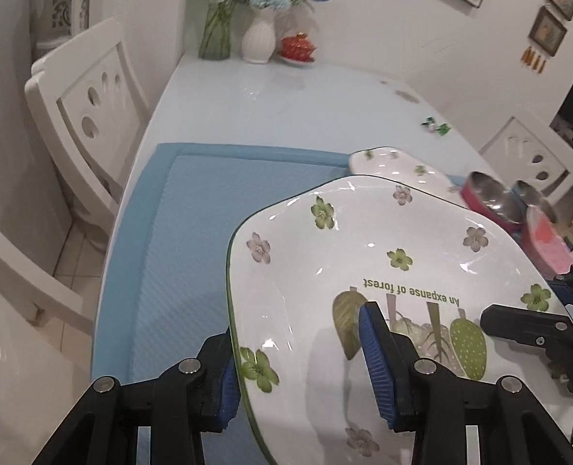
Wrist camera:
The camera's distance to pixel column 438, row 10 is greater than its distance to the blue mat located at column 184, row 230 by 40.7 cm.
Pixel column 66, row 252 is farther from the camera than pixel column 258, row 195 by 66.8 cm.
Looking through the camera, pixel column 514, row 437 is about 4.0 cm away.
